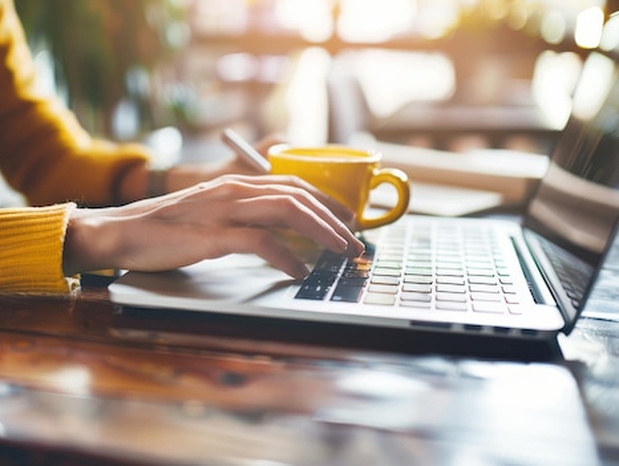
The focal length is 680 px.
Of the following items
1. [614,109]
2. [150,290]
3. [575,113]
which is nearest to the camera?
[150,290]

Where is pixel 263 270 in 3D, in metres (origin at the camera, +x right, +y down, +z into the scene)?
(-0.04, 0.03, 0.55)

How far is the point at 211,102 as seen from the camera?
474 centimetres

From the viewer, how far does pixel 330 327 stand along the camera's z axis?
0.47 meters

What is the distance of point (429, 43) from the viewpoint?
3597 mm

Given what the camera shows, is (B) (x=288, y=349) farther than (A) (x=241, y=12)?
No

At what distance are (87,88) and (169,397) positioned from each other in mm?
1604

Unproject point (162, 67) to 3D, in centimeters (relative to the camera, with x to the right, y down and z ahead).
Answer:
(-46, -52, 211)

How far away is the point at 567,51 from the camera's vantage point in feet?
10.1

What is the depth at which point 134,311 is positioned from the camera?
0.50m

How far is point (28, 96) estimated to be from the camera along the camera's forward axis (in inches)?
41.6

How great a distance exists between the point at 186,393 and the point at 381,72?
18.7ft

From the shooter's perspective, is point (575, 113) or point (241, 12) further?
point (241, 12)

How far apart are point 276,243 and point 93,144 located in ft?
2.14

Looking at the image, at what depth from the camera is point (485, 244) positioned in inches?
27.1

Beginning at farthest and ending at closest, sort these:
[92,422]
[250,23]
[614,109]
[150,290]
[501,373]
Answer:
[250,23], [614,109], [150,290], [501,373], [92,422]

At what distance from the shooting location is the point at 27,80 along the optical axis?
1072 mm

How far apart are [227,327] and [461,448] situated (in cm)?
19

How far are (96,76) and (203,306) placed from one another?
1502 mm

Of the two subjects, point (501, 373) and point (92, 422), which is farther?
point (501, 373)

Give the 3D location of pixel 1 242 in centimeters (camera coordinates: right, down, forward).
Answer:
(-24, 1, 52)

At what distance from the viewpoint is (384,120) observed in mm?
2318

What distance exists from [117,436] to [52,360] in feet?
0.37
